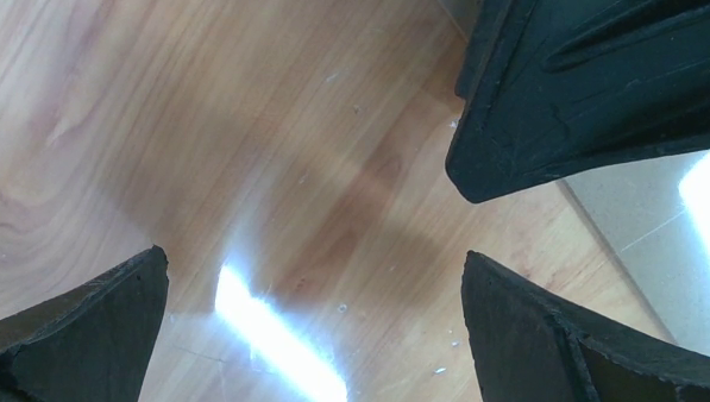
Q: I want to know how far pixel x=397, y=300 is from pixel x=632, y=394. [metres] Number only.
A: 0.101
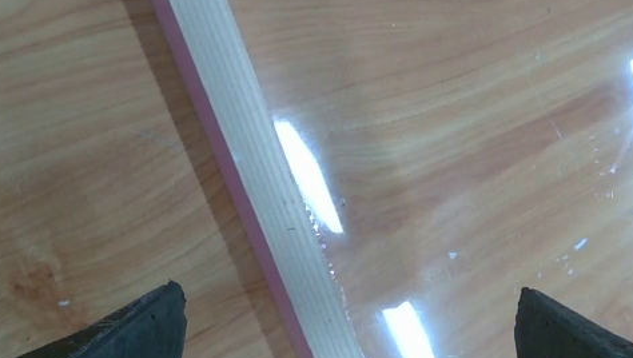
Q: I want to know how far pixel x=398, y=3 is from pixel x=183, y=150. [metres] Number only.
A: 0.092
